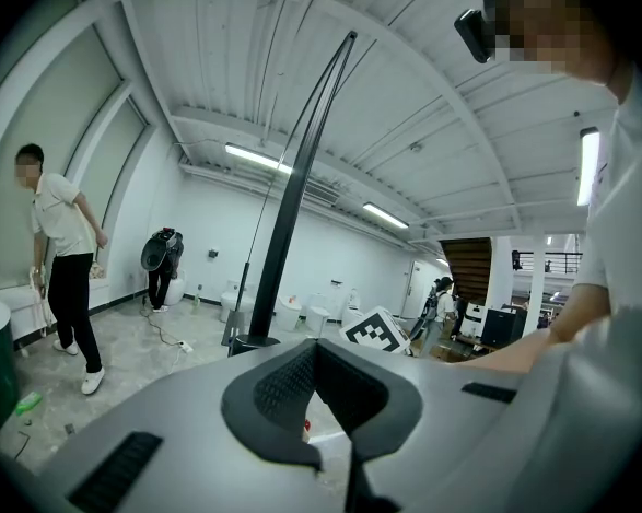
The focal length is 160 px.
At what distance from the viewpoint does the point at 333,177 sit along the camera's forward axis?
2.891 metres

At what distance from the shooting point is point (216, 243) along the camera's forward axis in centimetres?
309.2

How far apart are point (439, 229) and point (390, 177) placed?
193.5 cm

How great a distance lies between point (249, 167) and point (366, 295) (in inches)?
168.96

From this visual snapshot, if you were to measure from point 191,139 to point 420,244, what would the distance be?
6035mm

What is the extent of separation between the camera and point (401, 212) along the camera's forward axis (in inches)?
140.01

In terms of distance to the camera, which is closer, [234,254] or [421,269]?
[234,254]

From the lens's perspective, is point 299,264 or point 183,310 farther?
point 299,264

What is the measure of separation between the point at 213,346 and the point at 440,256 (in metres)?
6.217

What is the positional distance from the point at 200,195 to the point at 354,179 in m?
3.137

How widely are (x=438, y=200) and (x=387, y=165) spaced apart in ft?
4.158

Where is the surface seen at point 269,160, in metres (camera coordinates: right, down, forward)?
(-0.741, -1.416, 2.157)

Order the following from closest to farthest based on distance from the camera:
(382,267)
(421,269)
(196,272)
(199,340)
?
1. (199,340)
2. (196,272)
3. (382,267)
4. (421,269)

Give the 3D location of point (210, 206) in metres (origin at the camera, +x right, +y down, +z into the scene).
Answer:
(-2.337, -1.086, 3.025)

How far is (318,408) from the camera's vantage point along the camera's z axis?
132.9 cm

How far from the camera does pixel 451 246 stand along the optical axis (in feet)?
12.582

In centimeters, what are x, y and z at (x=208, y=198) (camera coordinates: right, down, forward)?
(-239.3, -125.6, 299.8)

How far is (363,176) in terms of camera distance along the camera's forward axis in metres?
2.480

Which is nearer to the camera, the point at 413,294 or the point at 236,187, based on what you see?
the point at 236,187

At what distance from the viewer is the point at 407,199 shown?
290.4cm

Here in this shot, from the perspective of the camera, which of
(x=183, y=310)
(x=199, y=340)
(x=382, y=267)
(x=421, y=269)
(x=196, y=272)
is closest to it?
(x=199, y=340)

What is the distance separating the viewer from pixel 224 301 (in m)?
2.438

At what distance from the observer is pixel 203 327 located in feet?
6.690
